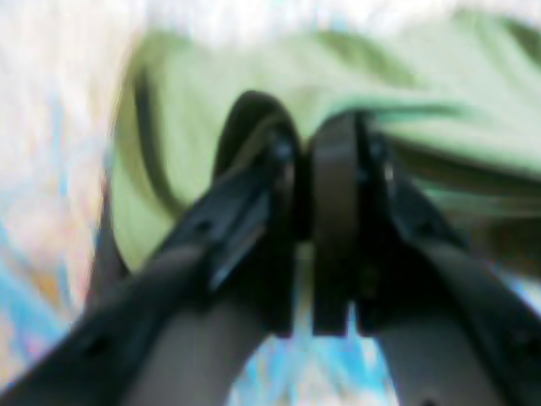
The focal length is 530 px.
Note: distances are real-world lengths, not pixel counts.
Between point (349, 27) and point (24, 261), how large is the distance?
13.65 inches

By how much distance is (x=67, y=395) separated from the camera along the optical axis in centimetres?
6.0

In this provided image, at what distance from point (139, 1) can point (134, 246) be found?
18.7cm

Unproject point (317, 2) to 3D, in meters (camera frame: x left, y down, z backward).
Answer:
(-0.045, -0.187, -0.477)

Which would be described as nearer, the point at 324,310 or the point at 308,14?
the point at 324,310

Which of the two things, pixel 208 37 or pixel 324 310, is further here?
pixel 208 37

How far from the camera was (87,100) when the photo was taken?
33.2cm

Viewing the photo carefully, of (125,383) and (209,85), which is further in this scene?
(209,85)

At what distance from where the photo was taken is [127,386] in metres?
0.061

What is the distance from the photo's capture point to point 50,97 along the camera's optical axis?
32.2 cm

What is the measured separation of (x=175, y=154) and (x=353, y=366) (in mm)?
175

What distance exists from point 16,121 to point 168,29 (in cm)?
13.0

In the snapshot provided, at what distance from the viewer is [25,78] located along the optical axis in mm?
321

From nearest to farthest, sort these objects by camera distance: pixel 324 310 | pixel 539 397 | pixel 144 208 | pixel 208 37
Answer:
pixel 539 397
pixel 324 310
pixel 144 208
pixel 208 37

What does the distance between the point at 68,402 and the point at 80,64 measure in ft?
1.039

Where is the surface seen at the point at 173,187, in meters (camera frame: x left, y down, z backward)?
(0.056, -0.010, -0.319)

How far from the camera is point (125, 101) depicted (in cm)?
34.2

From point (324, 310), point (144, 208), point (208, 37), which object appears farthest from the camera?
point (208, 37)

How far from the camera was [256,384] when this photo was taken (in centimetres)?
30.8

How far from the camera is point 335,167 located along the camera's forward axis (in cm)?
10.1

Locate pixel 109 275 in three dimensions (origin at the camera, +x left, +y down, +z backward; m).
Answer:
(0.085, 0.039, -0.296)

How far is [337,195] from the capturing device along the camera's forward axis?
99 mm
